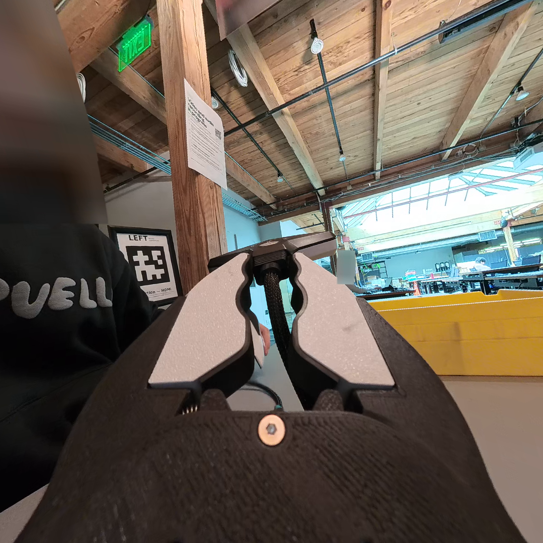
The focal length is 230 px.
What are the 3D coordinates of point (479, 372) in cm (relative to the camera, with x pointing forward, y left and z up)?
(31.8, -29.1, -14.0)

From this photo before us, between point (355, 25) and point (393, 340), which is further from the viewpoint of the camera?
point (355, 25)

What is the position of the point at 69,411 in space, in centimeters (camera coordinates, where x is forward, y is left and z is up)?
(30.8, 27.3, -19.0)

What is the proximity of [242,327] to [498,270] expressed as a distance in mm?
4641

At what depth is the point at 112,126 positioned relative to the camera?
3021 millimetres

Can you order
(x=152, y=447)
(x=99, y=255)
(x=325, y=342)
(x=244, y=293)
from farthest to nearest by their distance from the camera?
(x=99, y=255) → (x=244, y=293) → (x=325, y=342) → (x=152, y=447)

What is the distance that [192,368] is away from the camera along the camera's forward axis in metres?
0.07

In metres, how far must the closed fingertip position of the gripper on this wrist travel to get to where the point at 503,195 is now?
6.86

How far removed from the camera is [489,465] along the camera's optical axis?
0.17m

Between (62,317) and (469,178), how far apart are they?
6849mm

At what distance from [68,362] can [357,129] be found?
4.56 meters

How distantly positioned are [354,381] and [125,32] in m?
2.59

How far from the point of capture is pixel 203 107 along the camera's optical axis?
3.768ft

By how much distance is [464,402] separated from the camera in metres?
0.26

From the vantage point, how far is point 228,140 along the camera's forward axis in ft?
11.97

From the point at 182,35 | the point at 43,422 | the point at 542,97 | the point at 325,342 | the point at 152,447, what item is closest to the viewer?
the point at 152,447

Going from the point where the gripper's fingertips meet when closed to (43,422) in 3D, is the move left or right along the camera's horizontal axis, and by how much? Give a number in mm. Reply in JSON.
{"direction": "left", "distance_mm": 281}

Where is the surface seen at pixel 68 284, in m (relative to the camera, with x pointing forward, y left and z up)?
(0.334, 0.298, -0.019)

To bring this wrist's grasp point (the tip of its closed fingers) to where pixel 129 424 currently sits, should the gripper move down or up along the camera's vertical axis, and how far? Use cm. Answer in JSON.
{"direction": "down", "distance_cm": 4.5}

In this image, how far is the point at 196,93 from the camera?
1.14 meters

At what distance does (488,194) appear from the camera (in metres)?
4.87

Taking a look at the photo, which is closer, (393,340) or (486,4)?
(393,340)

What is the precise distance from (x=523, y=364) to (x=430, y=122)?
16.192ft

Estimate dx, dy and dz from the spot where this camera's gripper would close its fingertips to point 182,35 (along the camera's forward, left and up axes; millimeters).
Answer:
(969, 435, 1146)

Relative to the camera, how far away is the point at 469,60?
110.65 inches

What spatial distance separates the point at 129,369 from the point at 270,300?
0.07m

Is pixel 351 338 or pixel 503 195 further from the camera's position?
pixel 503 195
